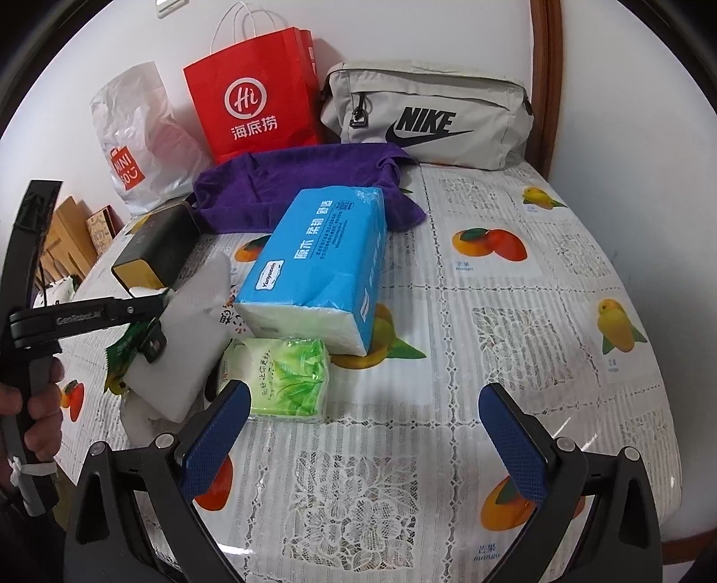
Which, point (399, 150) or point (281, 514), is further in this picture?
point (399, 150)

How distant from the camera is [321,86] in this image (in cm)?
43.8

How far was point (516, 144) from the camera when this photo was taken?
38.0 cm

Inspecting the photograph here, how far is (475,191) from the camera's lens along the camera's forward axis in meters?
0.342

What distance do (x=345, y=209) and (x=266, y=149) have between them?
1.168 ft

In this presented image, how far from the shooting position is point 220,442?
0.250 ft

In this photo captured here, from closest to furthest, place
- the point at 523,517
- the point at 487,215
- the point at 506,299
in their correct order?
the point at 523,517
the point at 506,299
the point at 487,215

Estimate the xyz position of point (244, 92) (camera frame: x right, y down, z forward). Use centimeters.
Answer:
(-21.3, -37.8, 34.8)

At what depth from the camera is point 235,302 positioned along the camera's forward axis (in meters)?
0.176

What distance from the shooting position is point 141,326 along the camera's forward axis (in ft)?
0.477

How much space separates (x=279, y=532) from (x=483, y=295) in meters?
0.239

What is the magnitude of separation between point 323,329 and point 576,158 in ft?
1.984

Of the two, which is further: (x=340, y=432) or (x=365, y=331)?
(x=365, y=331)

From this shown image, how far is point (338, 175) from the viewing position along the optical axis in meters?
0.394

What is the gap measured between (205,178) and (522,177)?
0.558m

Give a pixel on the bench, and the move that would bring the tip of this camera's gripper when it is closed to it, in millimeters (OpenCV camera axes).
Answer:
(493, 314), offset (106, -29, 82)

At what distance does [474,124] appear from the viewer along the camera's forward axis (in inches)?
13.47

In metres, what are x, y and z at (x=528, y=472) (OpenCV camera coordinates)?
(0.050, 0.050, 0.061)
